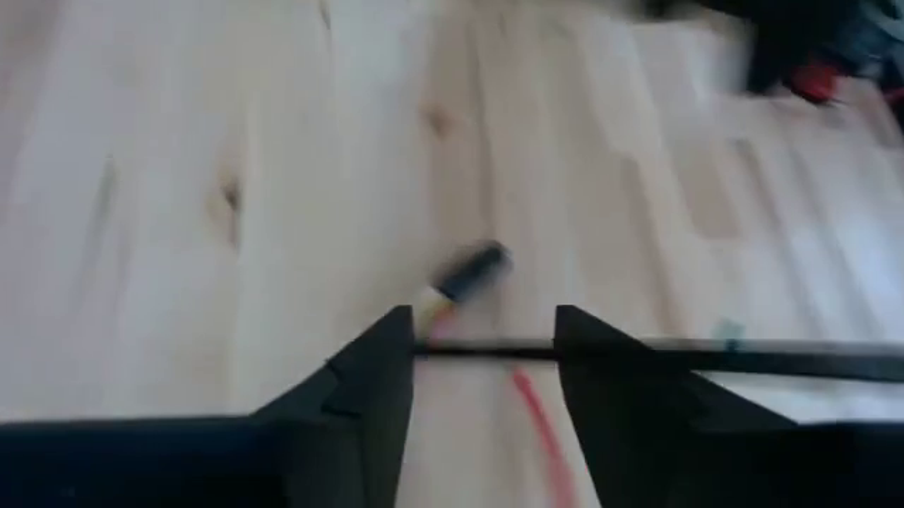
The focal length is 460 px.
distance from camera to the thin black strip near <735, 359>?
That's 26.3 cm.
Seen from my wrist camera, is the thin black strip near <735, 359> above or below my line, and how far?
Estimate: 9.5 cm down.
To grab the thin black strip near <735, 359>, do I steer left or right?
Looks like right.
